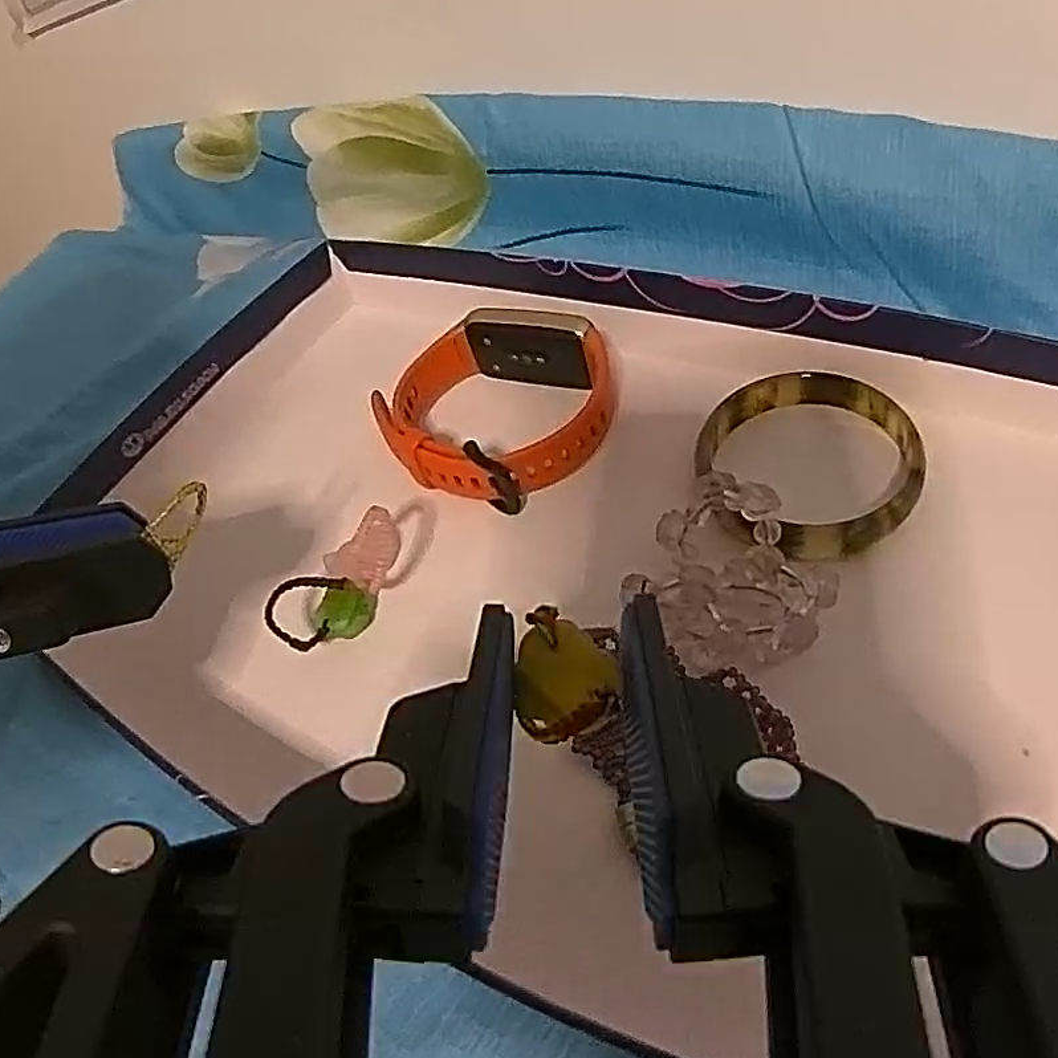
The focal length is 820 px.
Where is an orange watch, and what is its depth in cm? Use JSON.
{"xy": [508, 345], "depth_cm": 25.0}
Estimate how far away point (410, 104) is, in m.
0.364
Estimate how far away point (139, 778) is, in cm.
17.6
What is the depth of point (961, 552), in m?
0.181
